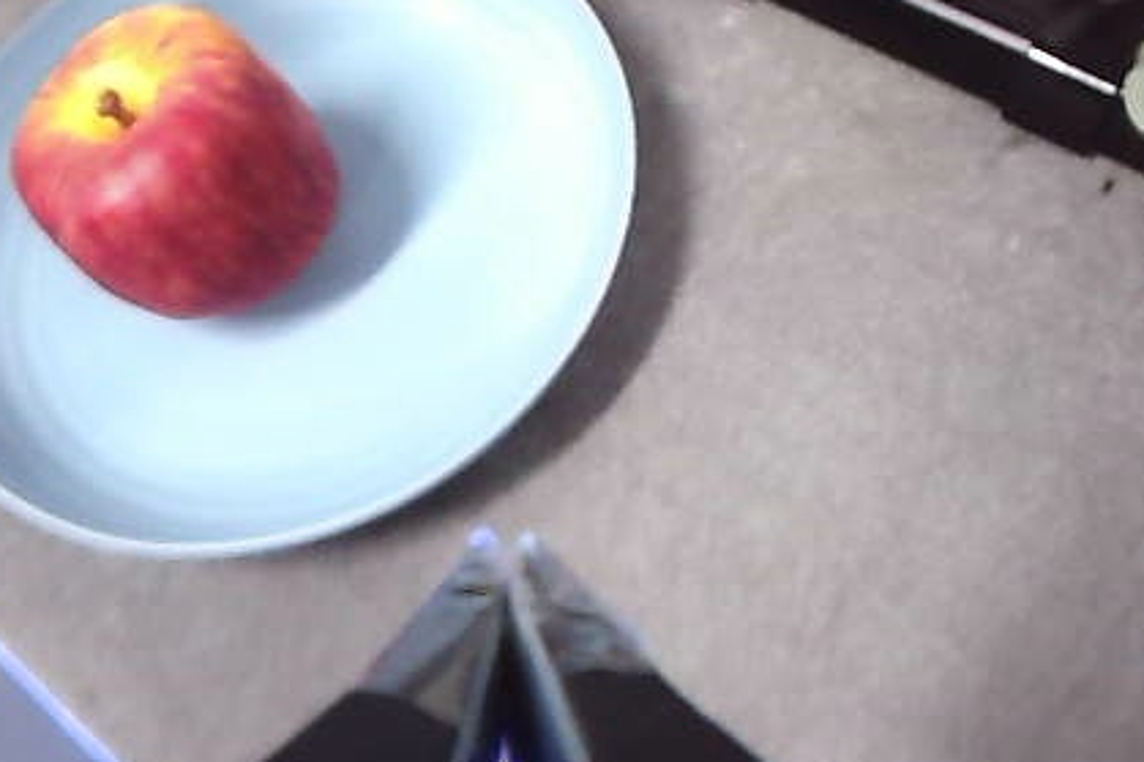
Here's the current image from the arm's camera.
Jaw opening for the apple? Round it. ~8 centimeters
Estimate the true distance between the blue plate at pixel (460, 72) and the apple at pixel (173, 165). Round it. ~10 centimeters
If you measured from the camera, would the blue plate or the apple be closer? the apple
